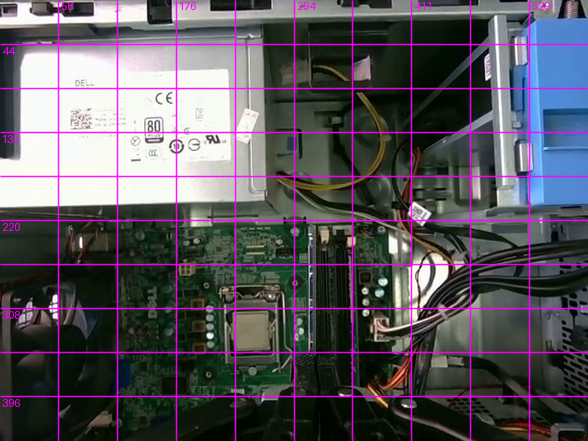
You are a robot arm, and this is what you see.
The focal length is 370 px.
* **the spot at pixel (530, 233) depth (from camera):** 0.264 m
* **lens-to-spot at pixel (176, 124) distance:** 0.167 m
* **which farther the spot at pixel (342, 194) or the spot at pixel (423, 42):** The spot at pixel (342, 194)
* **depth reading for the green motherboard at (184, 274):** 0.306 m
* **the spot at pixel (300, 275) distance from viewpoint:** 0.307 m
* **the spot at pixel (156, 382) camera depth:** 0.305 m
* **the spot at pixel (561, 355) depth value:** 0.312 m
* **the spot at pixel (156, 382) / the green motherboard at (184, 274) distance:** 0.093 m
